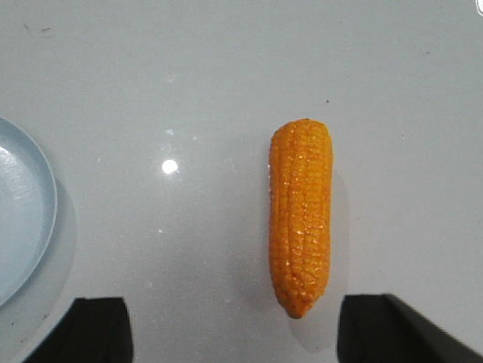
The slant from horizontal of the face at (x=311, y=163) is 13°.
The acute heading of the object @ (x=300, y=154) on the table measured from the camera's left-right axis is 86°.
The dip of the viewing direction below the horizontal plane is 62°.
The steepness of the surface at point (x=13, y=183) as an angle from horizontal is 0°.
